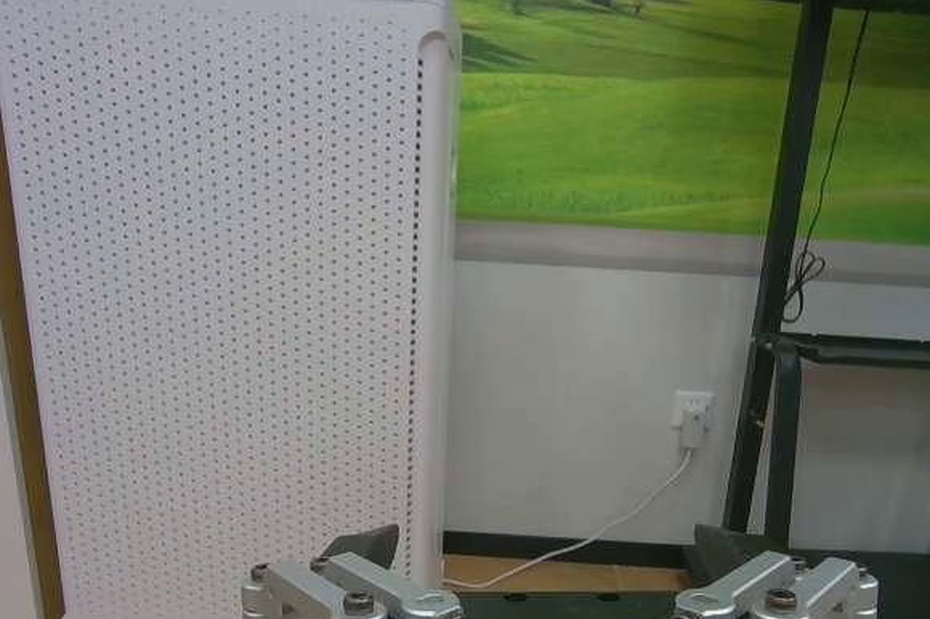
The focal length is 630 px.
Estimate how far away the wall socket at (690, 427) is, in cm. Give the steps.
True span ≈ 12.5 cm
Opposite edges: (689, 448), (693, 392)
Apparent span = √((693 − 689)² + (448 − 392)²) = 56 px
Depth = focal length × true span ÷ apparent span = 630 × 12.5 ÷ 56 = 140.6 cm
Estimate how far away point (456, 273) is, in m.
1.339
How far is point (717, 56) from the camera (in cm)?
123.4
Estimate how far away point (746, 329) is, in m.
1.369
